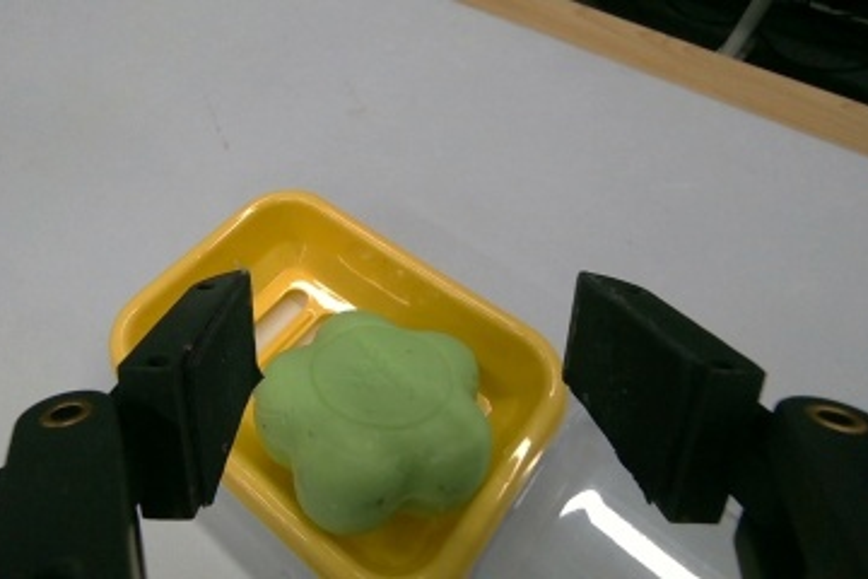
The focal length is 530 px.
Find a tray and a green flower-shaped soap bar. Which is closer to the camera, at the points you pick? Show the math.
Tray: at (326, 266), depth ≈ 20.4 cm
Green flower-shaped soap bar: at (372, 423), depth ≈ 13.8 cm
Depths: 13.8 < 20.4
Closer: green flower-shaped soap bar
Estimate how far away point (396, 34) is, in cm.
31.3
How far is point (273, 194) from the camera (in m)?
0.196
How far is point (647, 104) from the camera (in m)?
0.275
